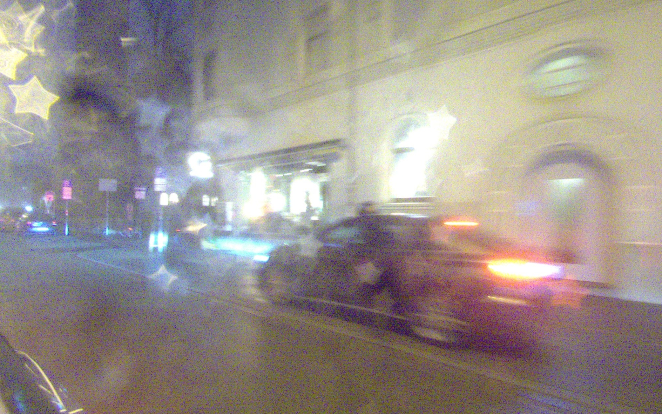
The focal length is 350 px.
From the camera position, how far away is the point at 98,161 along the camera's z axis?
38.2m

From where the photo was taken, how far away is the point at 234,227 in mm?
12692

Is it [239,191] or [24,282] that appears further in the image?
[239,191]

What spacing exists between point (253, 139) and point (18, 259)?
27.7ft

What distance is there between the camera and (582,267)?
638 cm

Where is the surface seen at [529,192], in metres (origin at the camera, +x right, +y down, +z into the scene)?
(3.90, -0.27, 6.95)

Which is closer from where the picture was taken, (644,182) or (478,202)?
(644,182)

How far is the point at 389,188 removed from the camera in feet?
29.1

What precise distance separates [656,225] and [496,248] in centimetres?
396

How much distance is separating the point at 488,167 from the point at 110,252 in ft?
43.2

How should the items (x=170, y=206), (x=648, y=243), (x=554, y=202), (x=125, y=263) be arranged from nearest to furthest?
(x=648, y=243)
(x=554, y=202)
(x=125, y=263)
(x=170, y=206)

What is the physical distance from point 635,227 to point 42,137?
27216mm

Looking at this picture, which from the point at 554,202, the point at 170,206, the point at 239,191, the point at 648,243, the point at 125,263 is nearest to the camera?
the point at 648,243

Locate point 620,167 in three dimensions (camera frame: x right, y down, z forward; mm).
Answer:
(4807, -636, 5912)

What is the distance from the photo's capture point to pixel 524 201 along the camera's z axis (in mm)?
6854

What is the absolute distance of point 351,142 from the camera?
931 cm

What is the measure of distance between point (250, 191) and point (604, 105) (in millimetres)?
10524

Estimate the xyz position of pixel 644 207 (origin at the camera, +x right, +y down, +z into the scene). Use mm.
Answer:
(4997, 12, 5675)

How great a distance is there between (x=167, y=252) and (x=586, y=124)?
12.9m

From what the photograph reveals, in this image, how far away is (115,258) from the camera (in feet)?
37.3

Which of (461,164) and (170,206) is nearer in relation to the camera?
(461,164)

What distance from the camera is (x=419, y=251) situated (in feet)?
13.2

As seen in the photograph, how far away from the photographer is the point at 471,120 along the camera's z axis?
24.5 feet
